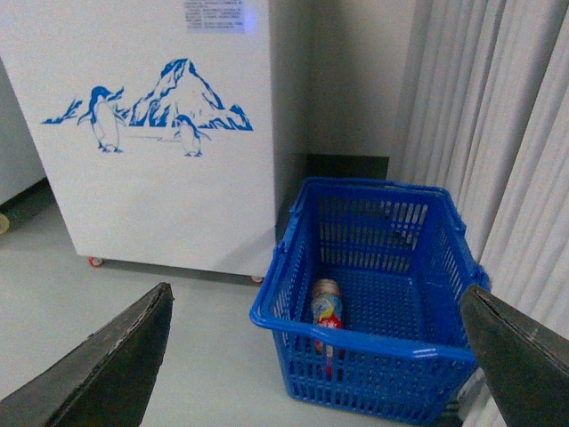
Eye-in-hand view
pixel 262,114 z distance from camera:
0.608 metres
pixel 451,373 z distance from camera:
0.461 metres
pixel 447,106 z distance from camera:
0.766 metres
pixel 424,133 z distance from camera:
0.932 metres
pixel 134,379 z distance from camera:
0.079 metres
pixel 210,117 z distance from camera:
0.620 metres
